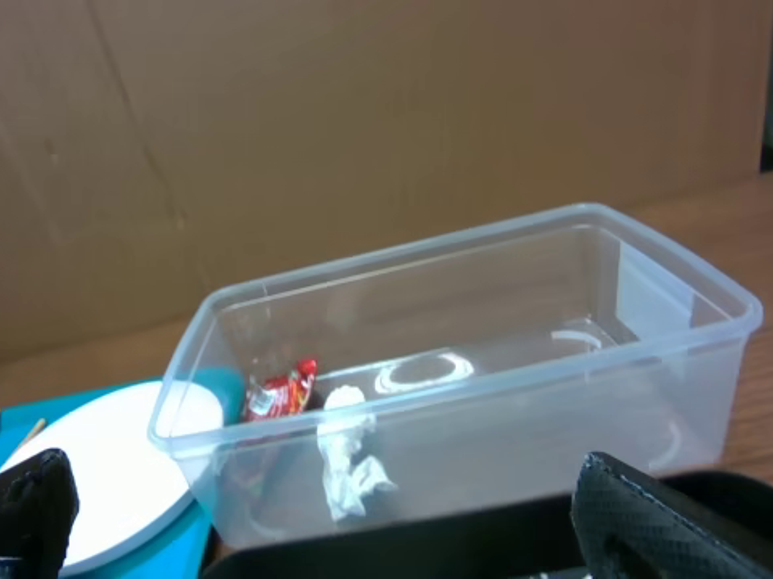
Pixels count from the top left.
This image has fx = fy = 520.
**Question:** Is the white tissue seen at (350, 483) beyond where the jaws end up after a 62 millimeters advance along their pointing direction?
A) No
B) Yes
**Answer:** B

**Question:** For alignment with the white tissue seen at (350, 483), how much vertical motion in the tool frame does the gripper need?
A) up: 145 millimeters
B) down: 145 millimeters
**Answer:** B

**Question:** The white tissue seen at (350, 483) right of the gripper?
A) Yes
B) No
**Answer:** A

